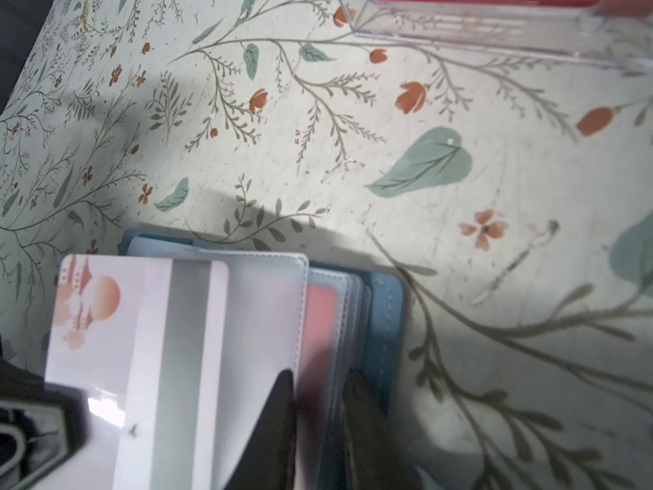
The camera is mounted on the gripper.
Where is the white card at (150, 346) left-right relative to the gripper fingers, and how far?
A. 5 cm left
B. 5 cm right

A

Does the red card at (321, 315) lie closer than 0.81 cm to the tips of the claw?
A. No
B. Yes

A

